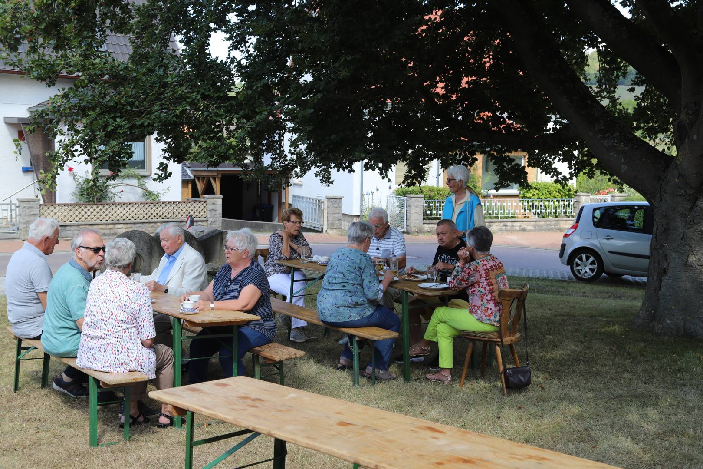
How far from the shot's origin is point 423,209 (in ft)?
83.9

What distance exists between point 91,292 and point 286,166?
17.0 ft

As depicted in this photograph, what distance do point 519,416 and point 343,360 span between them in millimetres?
2132

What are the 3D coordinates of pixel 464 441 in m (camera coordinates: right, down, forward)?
(0.52, 0.94, 3.22)

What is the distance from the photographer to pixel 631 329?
344 inches

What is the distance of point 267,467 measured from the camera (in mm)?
4852

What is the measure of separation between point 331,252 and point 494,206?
31.0 feet

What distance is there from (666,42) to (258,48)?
4.68 meters

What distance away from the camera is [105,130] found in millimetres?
8000

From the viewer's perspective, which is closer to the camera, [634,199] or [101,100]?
[101,100]

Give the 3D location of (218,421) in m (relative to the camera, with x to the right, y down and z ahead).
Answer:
(-1.08, 1.51, 5.72)

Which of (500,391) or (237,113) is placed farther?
(237,113)

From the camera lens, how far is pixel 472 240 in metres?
6.61

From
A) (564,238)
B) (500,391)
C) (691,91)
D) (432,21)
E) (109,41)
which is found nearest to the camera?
(500,391)

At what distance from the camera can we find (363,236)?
673 cm

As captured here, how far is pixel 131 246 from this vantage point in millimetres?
5277

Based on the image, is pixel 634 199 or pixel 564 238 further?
pixel 634 199

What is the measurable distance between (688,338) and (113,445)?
6.34 metres

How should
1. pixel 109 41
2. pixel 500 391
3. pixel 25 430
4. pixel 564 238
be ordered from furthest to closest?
pixel 109 41, pixel 564 238, pixel 500 391, pixel 25 430

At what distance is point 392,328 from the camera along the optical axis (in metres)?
6.95

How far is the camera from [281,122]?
8.52 meters

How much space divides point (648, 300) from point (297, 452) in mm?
5530

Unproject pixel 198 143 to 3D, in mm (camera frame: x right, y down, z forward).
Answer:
(-1804, -1069, 8336)
